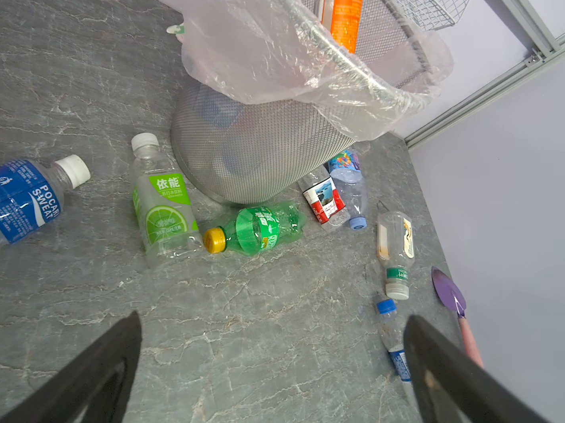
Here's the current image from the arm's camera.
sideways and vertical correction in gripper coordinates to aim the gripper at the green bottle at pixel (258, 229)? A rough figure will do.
Left: 1 cm; down: 13 cm.

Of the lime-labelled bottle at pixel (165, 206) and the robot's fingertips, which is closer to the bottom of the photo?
The robot's fingertips.

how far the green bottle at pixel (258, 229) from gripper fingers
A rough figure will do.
27 cm.

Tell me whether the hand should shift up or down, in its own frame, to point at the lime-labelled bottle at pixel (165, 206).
Down.

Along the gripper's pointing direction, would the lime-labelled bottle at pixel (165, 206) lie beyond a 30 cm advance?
No.

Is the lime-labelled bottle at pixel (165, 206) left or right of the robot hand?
Left.

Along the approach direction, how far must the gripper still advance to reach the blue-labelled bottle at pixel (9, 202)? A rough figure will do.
14 cm.

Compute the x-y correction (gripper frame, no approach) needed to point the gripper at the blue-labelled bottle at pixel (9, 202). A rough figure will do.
Left: 22 cm; down: 3 cm.

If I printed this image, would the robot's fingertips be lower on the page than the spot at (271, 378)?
No.

